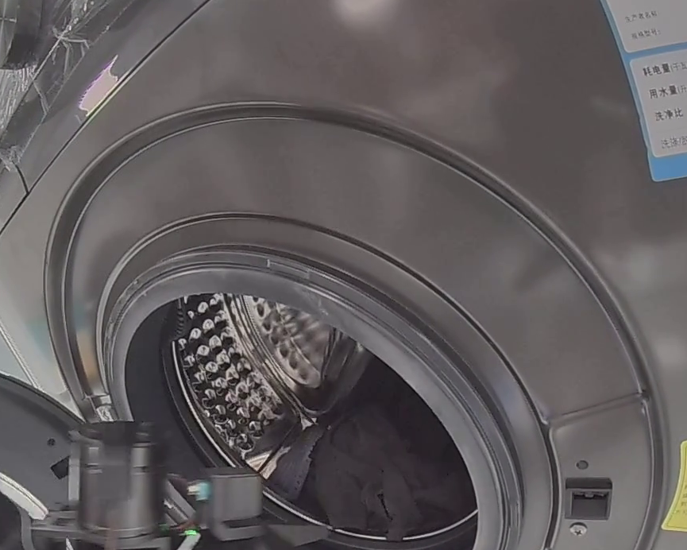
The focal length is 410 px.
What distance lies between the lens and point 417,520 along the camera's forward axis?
1.096ft

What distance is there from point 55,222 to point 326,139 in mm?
195

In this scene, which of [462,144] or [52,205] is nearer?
[462,144]

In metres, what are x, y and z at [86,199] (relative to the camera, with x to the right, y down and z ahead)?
(-0.148, -0.052, 0.217)

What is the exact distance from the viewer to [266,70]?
0.151m

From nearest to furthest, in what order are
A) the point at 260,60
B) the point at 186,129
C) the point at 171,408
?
the point at 260,60 → the point at 186,129 → the point at 171,408

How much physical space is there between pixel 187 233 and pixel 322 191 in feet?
0.264

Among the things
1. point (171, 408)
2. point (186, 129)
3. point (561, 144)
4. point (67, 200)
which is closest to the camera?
point (561, 144)

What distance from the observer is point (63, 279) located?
0.858 feet

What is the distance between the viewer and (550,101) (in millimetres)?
123

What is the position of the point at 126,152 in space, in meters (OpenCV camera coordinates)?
(-0.105, -0.067, 0.192)

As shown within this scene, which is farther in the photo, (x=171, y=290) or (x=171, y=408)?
(x=171, y=408)

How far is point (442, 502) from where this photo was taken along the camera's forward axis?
33.8 centimetres

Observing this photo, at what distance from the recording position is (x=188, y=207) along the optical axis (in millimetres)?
198

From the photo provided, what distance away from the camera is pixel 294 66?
0.147 m

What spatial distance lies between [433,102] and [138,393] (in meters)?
0.299

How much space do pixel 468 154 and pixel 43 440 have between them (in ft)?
1.241

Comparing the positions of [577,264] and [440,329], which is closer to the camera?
[577,264]

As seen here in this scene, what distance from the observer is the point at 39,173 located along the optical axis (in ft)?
0.717

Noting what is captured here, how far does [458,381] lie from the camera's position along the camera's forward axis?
0.176 meters

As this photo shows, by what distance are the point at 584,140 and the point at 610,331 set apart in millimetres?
64

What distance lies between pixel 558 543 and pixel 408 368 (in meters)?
0.128

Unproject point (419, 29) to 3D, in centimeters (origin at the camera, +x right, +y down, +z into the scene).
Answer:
(2.6, -7.8, 12.9)
